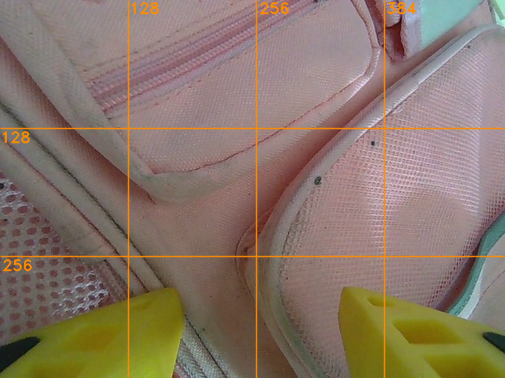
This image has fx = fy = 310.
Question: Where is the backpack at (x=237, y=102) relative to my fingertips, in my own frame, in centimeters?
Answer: I'd say 0.7 cm left, 5.4 cm up and 2.6 cm forward.

